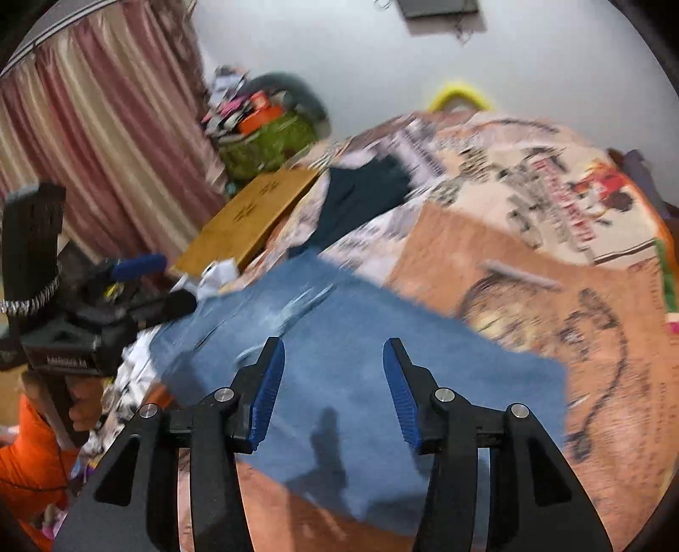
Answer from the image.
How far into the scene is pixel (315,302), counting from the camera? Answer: Around 26.4 cm.
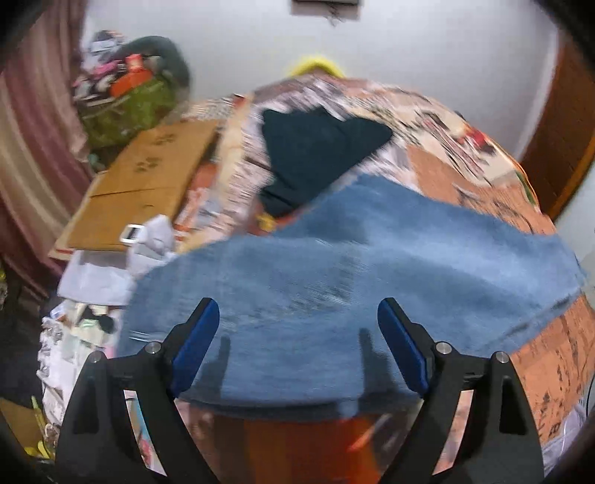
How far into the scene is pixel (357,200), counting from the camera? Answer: Around 24.7 cm.
